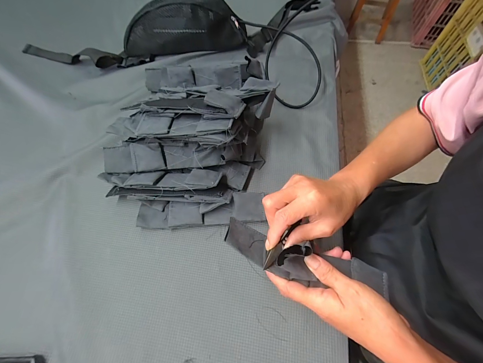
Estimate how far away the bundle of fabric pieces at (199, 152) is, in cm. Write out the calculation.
Opposite edges: (103, 160), (265, 162)
Real span ≈ 26.4 cm
Span in the image = √((265 − 103)² + (162 − 160)²) = 162 px
Focal length ≈ 220 px
Distance = focal length × real span / span in the image = 220 × 26.4 / 162 = 35.9 cm
